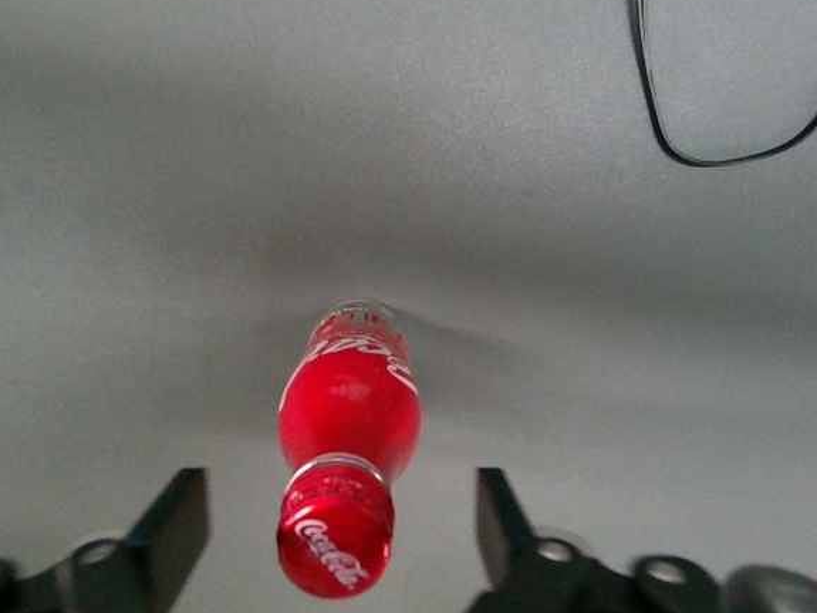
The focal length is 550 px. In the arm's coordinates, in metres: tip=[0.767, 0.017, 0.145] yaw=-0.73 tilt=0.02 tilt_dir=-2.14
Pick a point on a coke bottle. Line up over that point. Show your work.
Coke bottle: pixel (350, 398)
Where the gripper would land: (334, 486)
Offset right in the picture ≈ 0.005 m
Offset up in the picture ≈ 0.020 m
Picture right, in the arm's axes = (cos(yaw), sin(yaw)) = (cos(-0.73), sin(-0.73)) = (0.745, -0.667)
Picture up, in the arm's axes = (-sin(yaw), cos(yaw)) = (0.667, 0.745)
Move = offset right · picture right + offset up · picture up = 0.005 · (0.745, -0.667) + 0.020 · (0.667, 0.745) = (0.017, 0.012) m
Target = tip + move = (0.767, 0.017) + (0.017, 0.012) = (0.784, 0.029) m
Length of the move = √(0.017² + 0.012²) = 0.021 m
Lined up before moving (within 0.02 m)? 0.021 ≥ 0.02, so no
